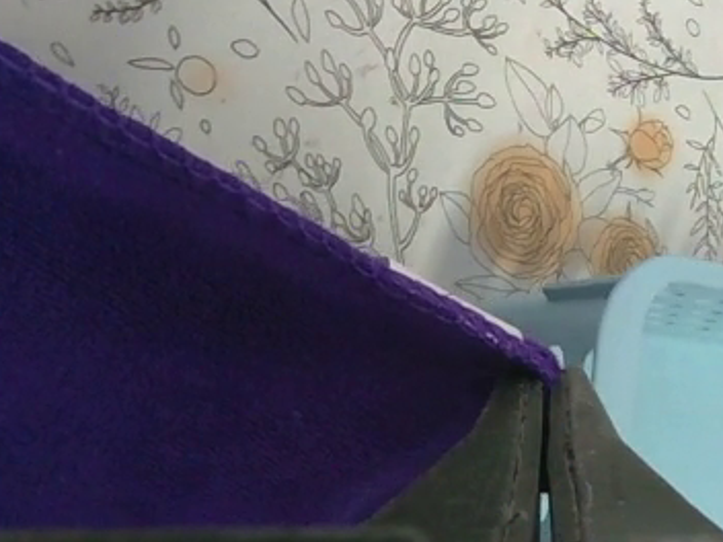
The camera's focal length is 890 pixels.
[request] Pick the nearer of the surface at (142, 376) and the surface at (282, 9). Reply in plain English.
[reply] The surface at (142, 376) is closer.
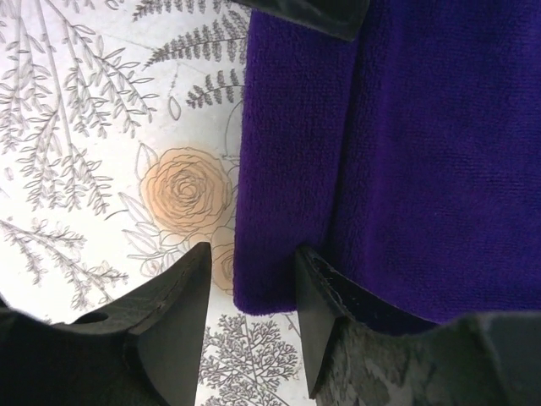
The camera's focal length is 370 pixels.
[request] Pick the nearer of the surface at (521, 22) and the surface at (478, 269). Reply in plain English.
[reply] The surface at (521, 22) is closer.
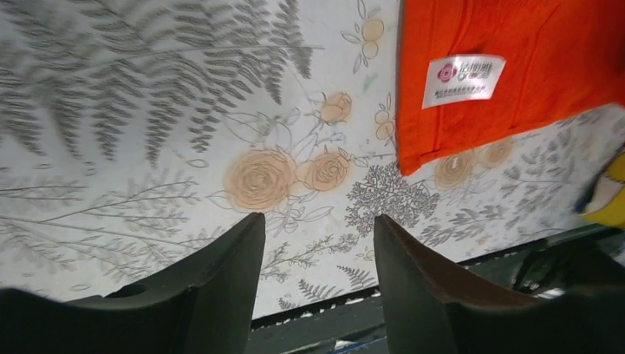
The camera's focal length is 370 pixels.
[request] Pick the nearer of the surface at (442, 328) and the surface at (122, 224). Reply in plain English.
[reply] The surface at (442, 328) is closer.
